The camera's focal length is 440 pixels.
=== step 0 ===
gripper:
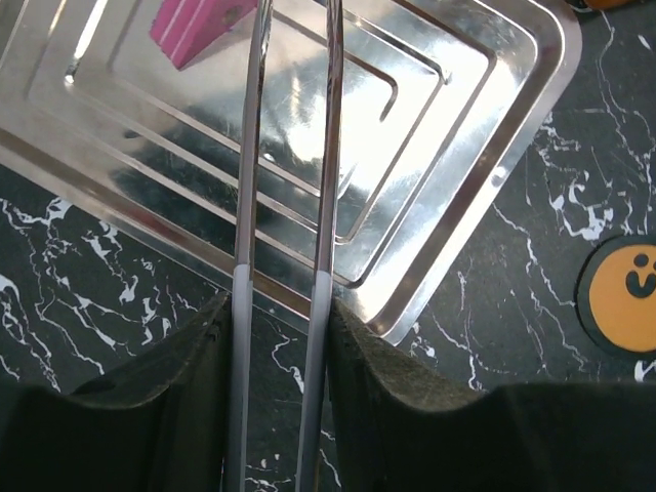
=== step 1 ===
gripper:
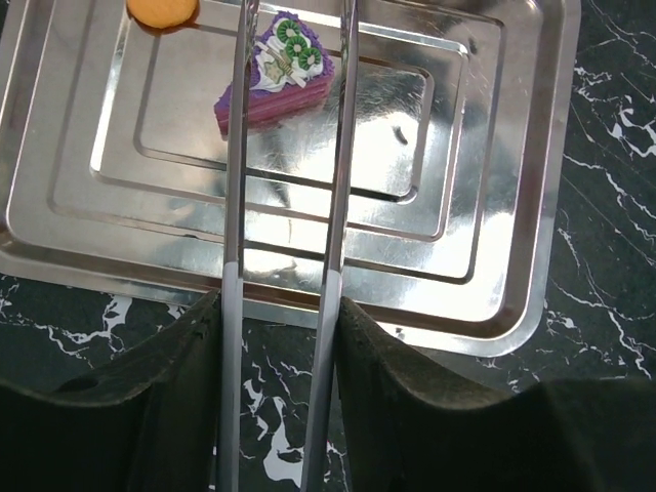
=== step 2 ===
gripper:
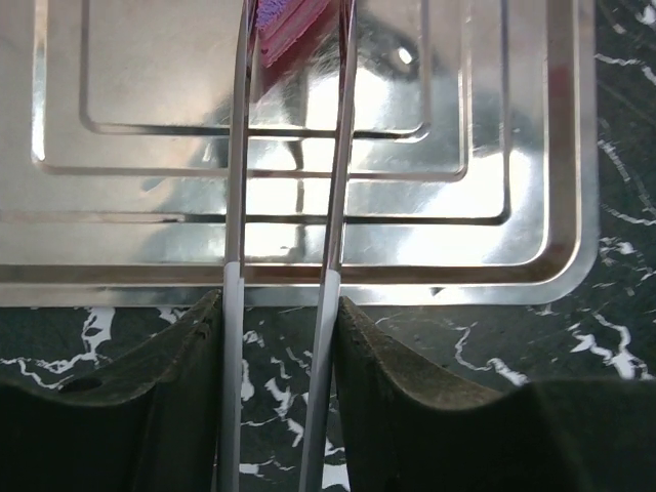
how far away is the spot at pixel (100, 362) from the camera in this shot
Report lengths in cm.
20.6
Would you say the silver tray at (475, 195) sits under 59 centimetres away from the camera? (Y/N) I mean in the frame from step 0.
Y.
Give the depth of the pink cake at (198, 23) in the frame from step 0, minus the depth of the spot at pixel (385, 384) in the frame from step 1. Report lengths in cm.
20.0
